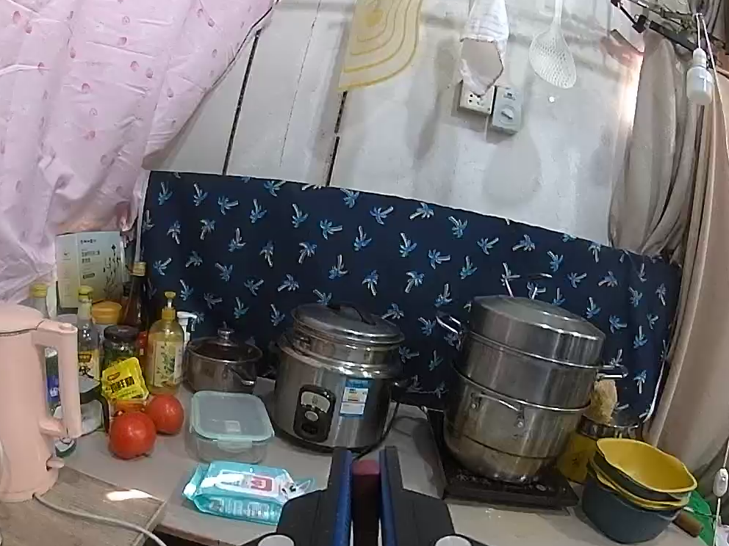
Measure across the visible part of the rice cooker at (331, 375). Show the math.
Real size ~ 23.1 cm
Endpoints: (277, 369), (395, 384)
Size in the image = sqrt((395 - 277)**2 + (384 - 369)**2) = 119 px
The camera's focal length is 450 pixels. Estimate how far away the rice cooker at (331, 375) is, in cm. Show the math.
Distance from the camera = focal length * real size / size in the image = 450 * 23.1 / 119 = 87.4 cm
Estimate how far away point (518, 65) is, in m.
1.05
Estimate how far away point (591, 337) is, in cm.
73.2
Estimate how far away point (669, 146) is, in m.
0.94
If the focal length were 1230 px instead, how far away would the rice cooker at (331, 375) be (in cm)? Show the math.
Distance from the camera = focal length * real size / size in the image = 1230 * 23.1 / 119 = 238.8 cm
